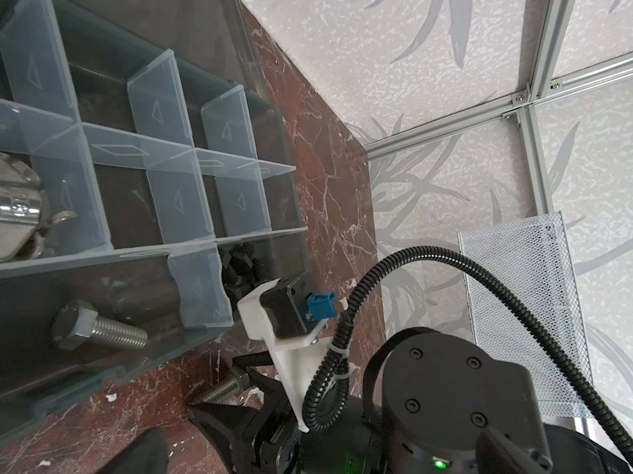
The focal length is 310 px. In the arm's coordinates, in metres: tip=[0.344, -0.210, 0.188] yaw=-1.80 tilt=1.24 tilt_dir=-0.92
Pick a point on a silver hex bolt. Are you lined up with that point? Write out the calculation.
Silver hex bolt: at (78, 324)
Spot straight below the gripper: (44, 425)
Offset right in the image ≈ -0.006 m (measured in the arm's xy plane; from this camera angle, the point appears right of the landing spot)
Offset up in the image ≈ 0.049 m
Image right, in the arm's axes = (cos(yaw), sin(yaw)) = (cos(-1.80), sin(-1.80)) = (-0.227, -0.974)
Image up, in the arm's axes = (-sin(yaw), cos(yaw)) = (0.974, -0.227)
Move = offset right × image right + offset up × image up = -0.006 × (-0.227, -0.974) + 0.049 × (0.974, -0.227) = (0.049, -0.005) m
Target = tip + move = (0.344, -0.210) + (0.049, -0.005) = (0.393, -0.215) m
Length of the move = √(0.049² + (-0.005)²) = 0.049 m
Lined up (within 0.02 m)? 0.049 ≥ 0.02, so no
